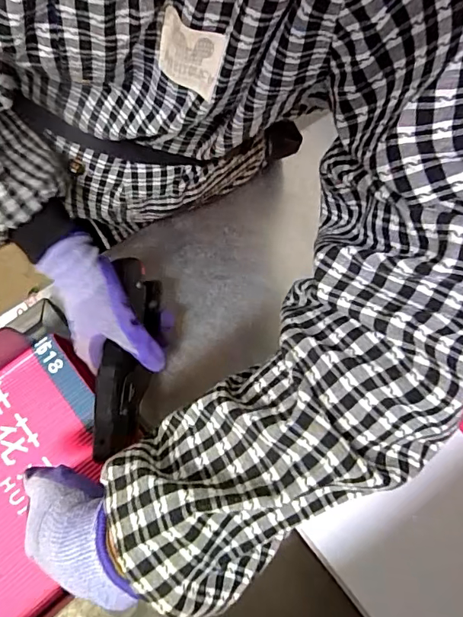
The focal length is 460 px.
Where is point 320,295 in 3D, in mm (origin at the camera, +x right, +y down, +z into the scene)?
(43, -6, 223)

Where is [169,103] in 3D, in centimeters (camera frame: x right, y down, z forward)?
(-3.9, -12.9, 28.8)

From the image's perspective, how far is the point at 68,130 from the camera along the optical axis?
406mm

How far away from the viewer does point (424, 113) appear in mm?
177

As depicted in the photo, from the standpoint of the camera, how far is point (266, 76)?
242mm

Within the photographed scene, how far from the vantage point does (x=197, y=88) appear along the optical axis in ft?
0.865

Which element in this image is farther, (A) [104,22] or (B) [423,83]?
(A) [104,22]

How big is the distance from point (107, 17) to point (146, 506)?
0.748 ft

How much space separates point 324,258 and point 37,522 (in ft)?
0.715

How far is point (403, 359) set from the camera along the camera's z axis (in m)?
0.204

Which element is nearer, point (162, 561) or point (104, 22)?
point (162, 561)

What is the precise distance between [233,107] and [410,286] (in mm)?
157

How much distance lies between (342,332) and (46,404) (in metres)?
0.293

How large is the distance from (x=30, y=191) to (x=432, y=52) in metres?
0.284

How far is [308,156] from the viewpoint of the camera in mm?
605

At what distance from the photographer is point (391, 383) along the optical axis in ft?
0.653

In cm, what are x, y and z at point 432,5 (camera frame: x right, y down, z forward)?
(8.0, -12.0, 18.2)

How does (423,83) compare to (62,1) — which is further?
(62,1)

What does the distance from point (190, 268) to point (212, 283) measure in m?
0.034

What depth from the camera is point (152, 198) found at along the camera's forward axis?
44.4 cm

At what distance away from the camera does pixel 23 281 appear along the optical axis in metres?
1.348
